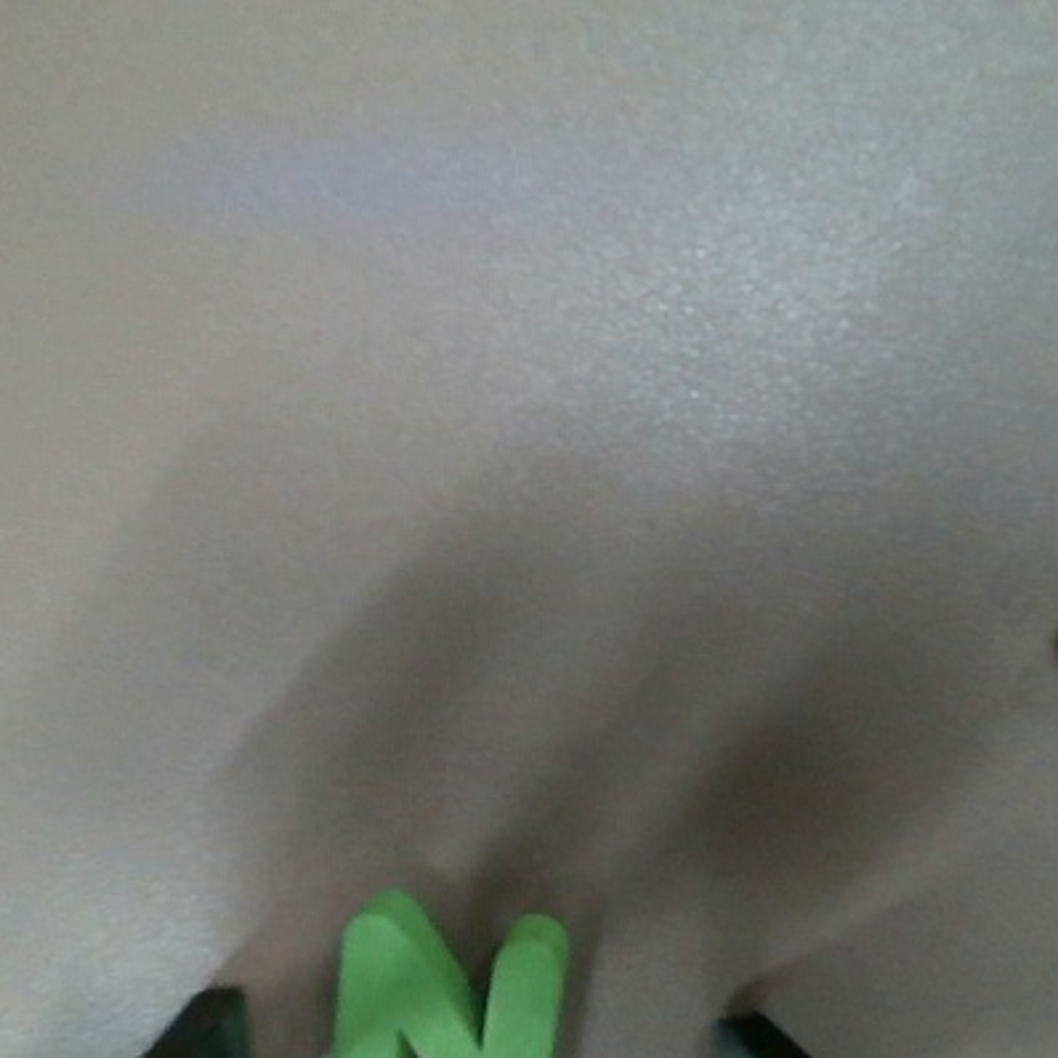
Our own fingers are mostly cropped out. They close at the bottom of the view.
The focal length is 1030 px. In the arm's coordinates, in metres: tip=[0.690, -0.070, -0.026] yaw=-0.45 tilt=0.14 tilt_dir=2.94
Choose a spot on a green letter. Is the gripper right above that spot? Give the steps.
Green letter: pixel (408, 998)
Spot straight below the gripper: (490, 1016)
Error right in the picture ≈ -0.006 m
Error up in the picture ≈ 0.017 m
Picture right, in the arm's axes = (cos(yaw), sin(yaw)) = (cos(-0.45), sin(-0.45)) = (0.900, -0.435)
Picture up, in the arm's axes = (-sin(yaw), cos(yaw)) = (0.435, 0.900)
Move = error right × picture right + error up × picture up = -0.006 × (0.900, -0.435) + 0.017 × (0.435, 0.900) = (0.002, 0.018) m
Goal = tip + move = (0.690, -0.070) + (0.002, 0.018) = (0.692, -0.052) m
Length of the move = √(0.002² + 0.018²) = 0.018 m
Lined up (within 0.02 m)? 0.018 < 0.02, so yes
